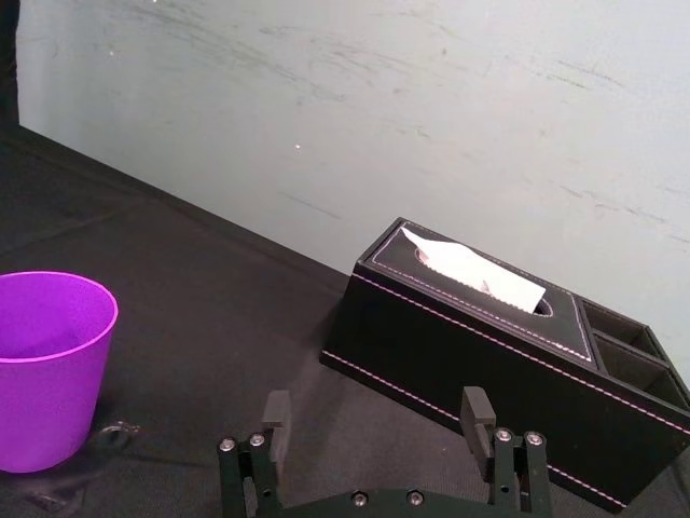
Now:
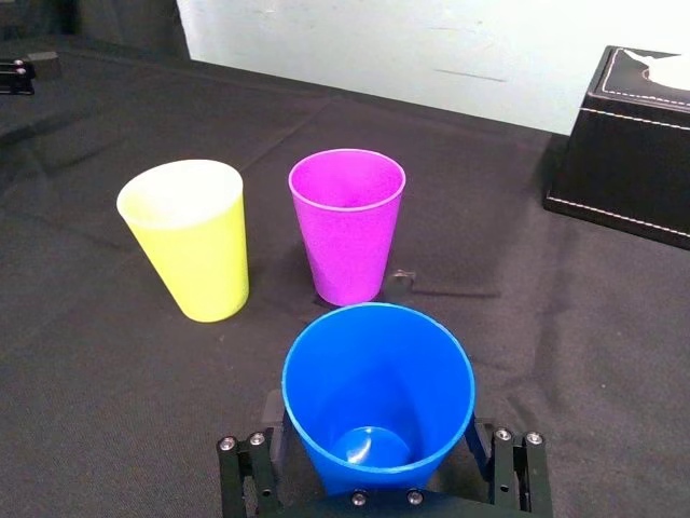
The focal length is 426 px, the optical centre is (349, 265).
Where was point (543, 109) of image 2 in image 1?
hidden
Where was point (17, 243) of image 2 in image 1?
out of view
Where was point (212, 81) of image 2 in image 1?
[13, 148]
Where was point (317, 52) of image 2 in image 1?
[171, 147]
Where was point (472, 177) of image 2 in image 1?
[259, 314]
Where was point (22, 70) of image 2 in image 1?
out of view
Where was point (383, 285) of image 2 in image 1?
[88, 442]
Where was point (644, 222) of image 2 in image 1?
[404, 391]
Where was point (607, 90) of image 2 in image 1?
[376, 261]
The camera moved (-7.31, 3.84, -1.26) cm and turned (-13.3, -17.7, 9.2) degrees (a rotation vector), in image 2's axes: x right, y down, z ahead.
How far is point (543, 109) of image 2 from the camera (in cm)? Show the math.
Same point in image 1: hidden, so can't triangulate
Depth ≈ 68.0 cm
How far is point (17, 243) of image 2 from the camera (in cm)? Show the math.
Same point in image 1: out of view, so can't triangulate
Depth ≈ 32.1 cm
